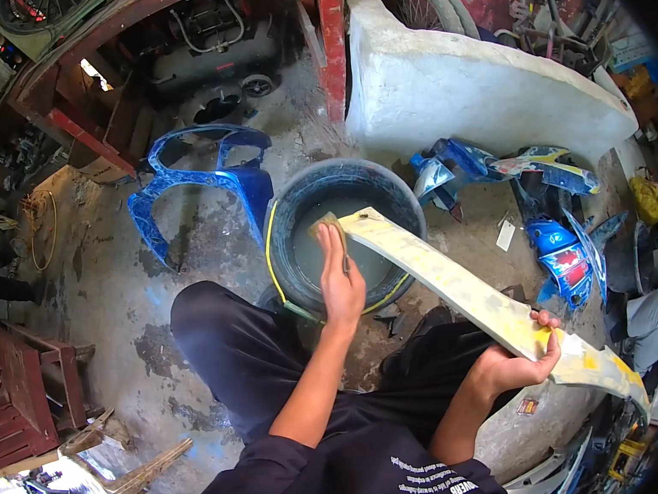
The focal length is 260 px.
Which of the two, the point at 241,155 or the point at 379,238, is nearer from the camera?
the point at 379,238

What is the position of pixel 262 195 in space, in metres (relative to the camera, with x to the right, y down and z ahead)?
(-0.163, -0.127, 0.625)

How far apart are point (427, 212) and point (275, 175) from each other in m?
0.51

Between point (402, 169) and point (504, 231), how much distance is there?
40.0 centimetres

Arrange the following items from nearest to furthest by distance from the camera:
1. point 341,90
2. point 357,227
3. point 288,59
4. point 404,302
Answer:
point 357,227
point 341,90
point 404,302
point 288,59

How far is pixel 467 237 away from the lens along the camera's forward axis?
75.2cm

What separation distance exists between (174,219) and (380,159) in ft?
2.37

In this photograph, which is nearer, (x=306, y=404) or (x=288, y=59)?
(x=306, y=404)

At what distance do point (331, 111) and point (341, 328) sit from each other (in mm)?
631

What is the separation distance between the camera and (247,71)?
2.501 ft

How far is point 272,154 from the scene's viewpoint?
85.2cm

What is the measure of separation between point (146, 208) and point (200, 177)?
0.21 m

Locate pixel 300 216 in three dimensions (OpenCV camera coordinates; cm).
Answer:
(-7.0, -7.7, 65.1)

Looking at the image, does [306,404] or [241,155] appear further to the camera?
[241,155]

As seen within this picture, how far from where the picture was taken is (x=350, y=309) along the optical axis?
0.40 metres

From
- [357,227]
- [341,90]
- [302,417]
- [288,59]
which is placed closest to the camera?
[302,417]

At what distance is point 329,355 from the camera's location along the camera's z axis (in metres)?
0.38

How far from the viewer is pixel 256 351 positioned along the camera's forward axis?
0.33 m

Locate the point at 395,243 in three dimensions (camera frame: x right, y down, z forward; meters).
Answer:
(0.102, -0.006, 0.389)

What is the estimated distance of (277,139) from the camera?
863 millimetres

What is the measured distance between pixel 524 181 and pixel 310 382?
0.94m

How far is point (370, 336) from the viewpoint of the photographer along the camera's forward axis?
28.34 inches

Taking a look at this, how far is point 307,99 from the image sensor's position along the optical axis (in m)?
0.87
